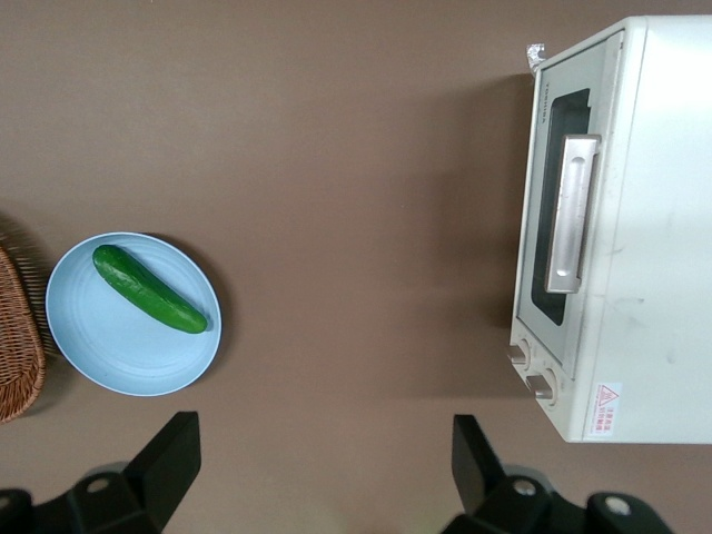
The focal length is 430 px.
What sign is the chunky silver bar handle's horizontal offset from centre if leftward counts as positive, positive or negative?
Answer:
negative
If the robot's rightward approach in the camera view was meant to end in line with the chunky silver bar handle, which error did it make, stopped short or overshot?
Answer:
stopped short
